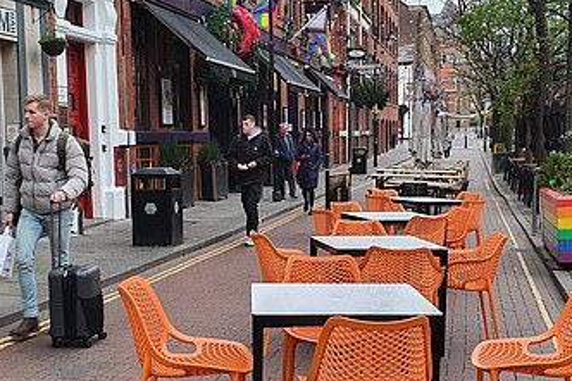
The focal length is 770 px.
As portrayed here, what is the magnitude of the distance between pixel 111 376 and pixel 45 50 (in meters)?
8.43

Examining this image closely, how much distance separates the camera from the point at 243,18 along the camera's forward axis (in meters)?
19.7

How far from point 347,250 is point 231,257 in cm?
526

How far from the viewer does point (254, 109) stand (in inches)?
986

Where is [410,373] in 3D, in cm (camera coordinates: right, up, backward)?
(57, -83, -350)

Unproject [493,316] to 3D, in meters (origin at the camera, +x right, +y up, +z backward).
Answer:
(1.77, -1.07, -6.52)

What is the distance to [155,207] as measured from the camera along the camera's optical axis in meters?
11.9

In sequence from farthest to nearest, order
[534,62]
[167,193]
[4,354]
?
[534,62], [167,193], [4,354]

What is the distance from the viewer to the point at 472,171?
38.7 metres

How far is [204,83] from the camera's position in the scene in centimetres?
2043

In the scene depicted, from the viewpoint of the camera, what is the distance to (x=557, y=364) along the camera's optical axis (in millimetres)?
4130

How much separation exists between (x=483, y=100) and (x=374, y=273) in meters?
52.6

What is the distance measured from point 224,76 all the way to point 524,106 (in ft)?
57.5

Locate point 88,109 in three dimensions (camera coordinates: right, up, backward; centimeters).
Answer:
(-381, 157, -1512)

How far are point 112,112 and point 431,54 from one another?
64.5 ft

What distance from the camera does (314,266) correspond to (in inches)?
210

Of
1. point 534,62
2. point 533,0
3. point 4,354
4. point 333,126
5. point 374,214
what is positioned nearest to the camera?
point 4,354

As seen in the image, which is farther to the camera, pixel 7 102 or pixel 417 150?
pixel 417 150

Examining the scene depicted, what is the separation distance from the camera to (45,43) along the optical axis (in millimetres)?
12804

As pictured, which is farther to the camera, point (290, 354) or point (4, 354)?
point (4, 354)

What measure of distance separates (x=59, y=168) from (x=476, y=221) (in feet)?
17.7

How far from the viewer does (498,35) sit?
32.4 metres

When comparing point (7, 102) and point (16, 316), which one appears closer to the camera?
point (16, 316)
